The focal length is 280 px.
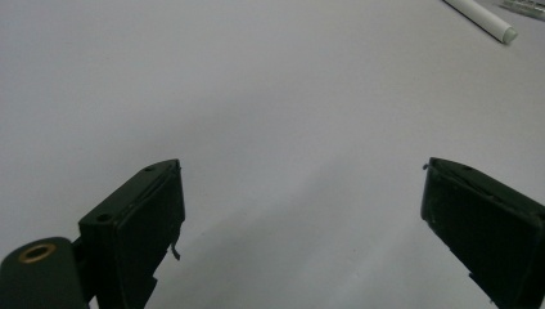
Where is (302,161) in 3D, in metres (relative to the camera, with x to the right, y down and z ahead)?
(0.017, 0.004, 0.157)

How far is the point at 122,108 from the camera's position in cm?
16.7

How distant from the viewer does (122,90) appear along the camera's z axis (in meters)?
0.17

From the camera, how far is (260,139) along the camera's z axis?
0.534 feet

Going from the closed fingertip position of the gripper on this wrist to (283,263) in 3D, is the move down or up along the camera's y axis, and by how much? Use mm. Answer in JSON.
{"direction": "down", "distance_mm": 41}

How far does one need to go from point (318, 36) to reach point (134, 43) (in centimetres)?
14.0

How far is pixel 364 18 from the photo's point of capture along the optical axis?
24.7cm

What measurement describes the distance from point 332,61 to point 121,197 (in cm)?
18.2

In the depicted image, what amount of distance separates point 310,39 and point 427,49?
9.8 cm

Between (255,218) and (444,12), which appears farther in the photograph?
(444,12)

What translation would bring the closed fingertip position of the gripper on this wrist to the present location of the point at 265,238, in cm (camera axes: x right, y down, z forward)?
(-1.3, 3.2, 1.7)

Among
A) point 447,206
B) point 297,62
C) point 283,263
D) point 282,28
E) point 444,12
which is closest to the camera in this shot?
point 447,206

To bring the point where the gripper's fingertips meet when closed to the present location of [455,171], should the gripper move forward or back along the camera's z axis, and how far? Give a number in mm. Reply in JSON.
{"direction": "back", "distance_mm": 34}

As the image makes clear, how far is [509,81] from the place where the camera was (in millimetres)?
214

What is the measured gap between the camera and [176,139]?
6.21 inches

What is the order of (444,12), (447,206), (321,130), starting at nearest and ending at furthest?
(447,206) < (321,130) < (444,12)

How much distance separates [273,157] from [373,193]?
0.188ft

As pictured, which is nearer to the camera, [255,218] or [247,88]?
[255,218]

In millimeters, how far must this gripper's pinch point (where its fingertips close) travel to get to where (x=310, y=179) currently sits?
39

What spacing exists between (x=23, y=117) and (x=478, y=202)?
0.21 m

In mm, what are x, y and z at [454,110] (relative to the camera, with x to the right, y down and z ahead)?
(125, -31, 190)

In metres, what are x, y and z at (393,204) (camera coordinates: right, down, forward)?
(0.064, 0.026, 0.146)

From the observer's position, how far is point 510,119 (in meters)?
0.19

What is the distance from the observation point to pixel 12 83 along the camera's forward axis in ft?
0.56

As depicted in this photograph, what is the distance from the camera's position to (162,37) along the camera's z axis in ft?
0.68

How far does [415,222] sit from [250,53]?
0.510ft

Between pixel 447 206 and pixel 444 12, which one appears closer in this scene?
pixel 447 206
